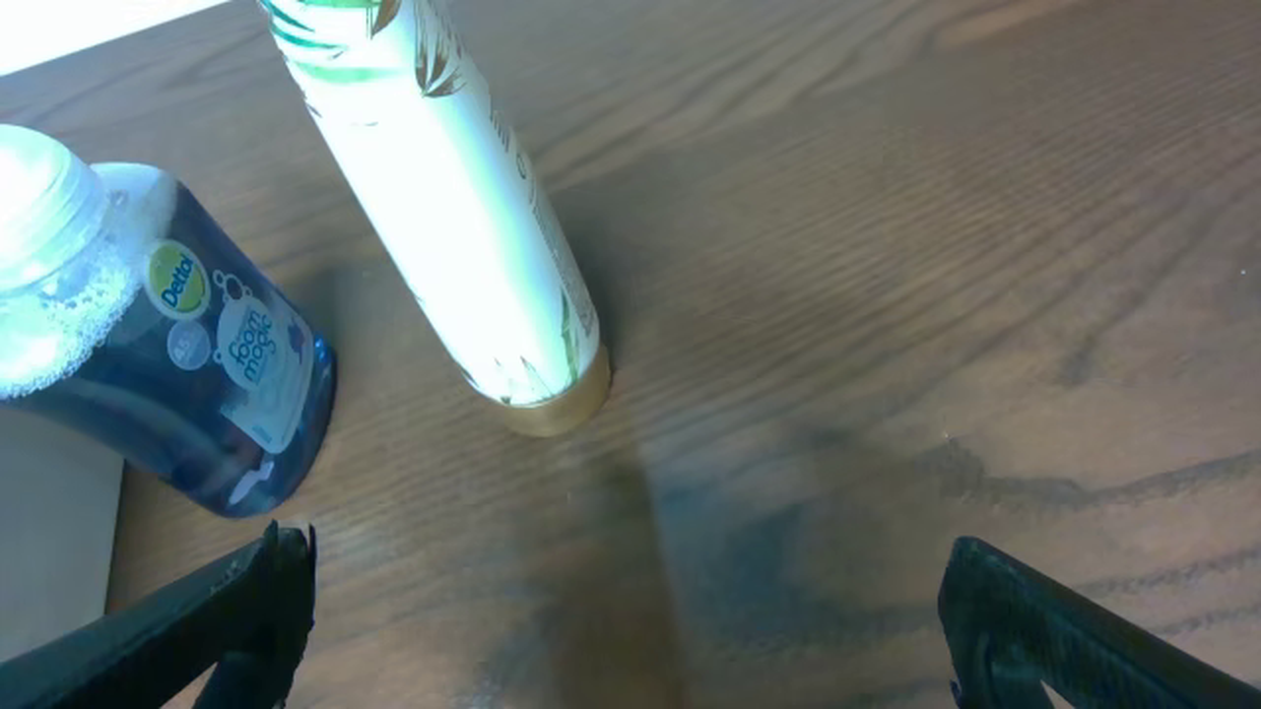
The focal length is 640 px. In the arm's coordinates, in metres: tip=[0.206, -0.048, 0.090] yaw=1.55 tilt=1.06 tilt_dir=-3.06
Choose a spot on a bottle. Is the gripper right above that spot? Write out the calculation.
Bottle: at (178, 375)
Going straight down, the gripper lands at: (693, 689)
Gap right in the picture ≈ -0.139 m
Gap up in the picture ≈ 0.074 m
Picture right, in the arm's axes = (cos(yaw), sin(yaw)) = (cos(1.55), sin(1.55)) = (0.021, 1.000)
Picture up, in the arm's axes = (-sin(yaw), cos(yaw)) = (-1.000, 0.021)
Move = gap right · picture right + gap up · picture up = -0.139 · (0.021, 1.000) + 0.074 · (-1.000, 0.021) = (-0.077, -0.137) m
New position = tip + move = (0.206, -0.048) + (-0.077, -0.137) = (0.129, -0.185) m
Distance to move = √((-0.077)² + (-0.137)²) = 0.157 m
Lined up (within 0.02 m)? 0.157 ≥ 0.02, so no
